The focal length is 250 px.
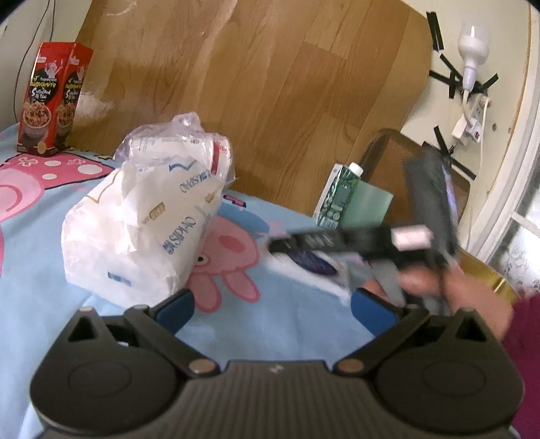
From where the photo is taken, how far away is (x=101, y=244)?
115 mm

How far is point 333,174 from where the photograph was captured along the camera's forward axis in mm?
446

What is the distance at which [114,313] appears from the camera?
12.9cm

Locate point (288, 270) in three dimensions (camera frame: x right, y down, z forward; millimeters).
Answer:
(13, 40, 261)

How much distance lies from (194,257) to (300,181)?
0.359 meters

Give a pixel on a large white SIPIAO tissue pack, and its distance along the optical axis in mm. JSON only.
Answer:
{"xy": [142, 233], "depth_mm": 122}

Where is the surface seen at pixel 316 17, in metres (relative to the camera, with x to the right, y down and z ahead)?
(0.074, -0.399, 0.336)

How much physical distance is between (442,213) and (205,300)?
0.590ft

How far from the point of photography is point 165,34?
33.1cm

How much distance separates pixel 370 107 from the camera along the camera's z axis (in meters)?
0.429

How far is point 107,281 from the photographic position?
12.5cm

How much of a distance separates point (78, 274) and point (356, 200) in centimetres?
43.2

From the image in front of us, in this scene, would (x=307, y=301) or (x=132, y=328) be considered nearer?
(x=132, y=328)

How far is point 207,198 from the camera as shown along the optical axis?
214 mm

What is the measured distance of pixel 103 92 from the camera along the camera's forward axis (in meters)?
0.359

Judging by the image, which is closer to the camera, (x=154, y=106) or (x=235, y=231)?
(x=235, y=231)

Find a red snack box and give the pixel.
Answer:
[51,98]

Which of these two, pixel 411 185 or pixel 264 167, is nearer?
pixel 411 185

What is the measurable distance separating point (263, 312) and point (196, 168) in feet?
0.472

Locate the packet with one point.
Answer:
(314, 267)
